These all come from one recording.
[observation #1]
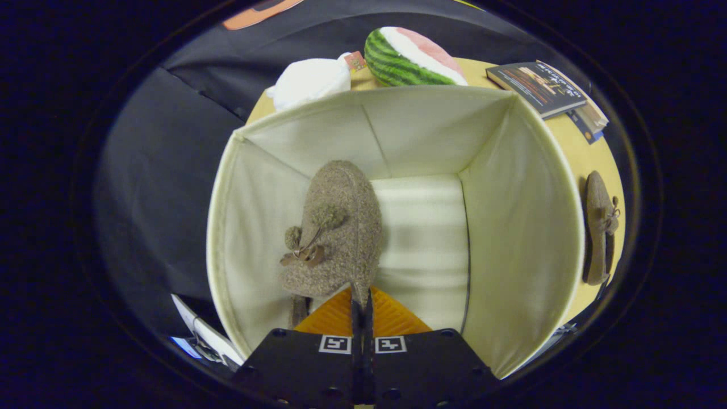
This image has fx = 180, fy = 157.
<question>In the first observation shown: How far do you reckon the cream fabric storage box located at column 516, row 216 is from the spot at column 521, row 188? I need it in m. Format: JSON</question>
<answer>{"answer_m": 0.022}</answer>
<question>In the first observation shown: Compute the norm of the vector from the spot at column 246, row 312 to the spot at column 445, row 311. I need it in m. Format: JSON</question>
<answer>{"answer_m": 0.210}</answer>
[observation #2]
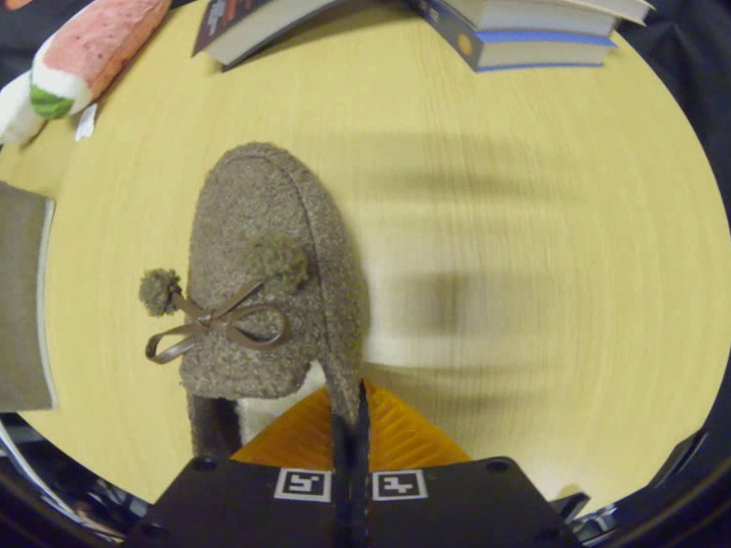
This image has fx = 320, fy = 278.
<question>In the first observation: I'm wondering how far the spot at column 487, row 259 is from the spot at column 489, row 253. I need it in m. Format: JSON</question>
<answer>{"answer_m": 0.008}</answer>
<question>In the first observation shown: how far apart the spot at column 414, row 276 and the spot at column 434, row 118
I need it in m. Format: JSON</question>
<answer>{"answer_m": 0.187}</answer>
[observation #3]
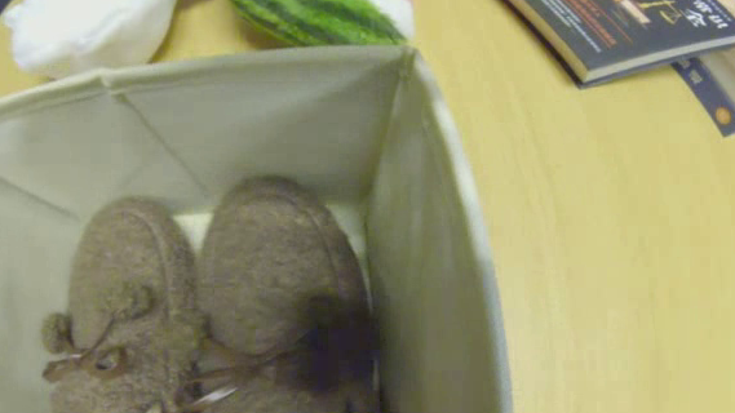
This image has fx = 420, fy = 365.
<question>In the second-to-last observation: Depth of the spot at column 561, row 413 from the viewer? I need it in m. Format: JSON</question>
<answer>{"answer_m": 0.154}</answer>
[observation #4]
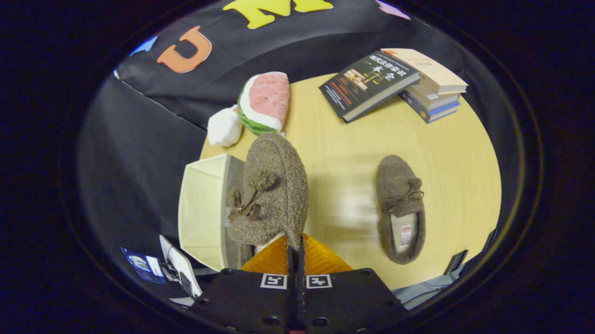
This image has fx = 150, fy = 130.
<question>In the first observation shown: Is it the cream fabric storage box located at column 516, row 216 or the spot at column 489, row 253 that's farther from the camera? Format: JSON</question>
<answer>{"answer": "spot at column 489, row 253"}</answer>
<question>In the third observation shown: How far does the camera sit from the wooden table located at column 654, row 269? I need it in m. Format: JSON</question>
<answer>{"answer_m": 0.280}</answer>
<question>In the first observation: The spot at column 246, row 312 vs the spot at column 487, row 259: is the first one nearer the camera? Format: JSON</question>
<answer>{"answer": true}</answer>
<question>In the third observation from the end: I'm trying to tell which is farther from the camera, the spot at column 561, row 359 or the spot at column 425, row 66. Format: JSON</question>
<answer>{"answer": "spot at column 425, row 66"}</answer>
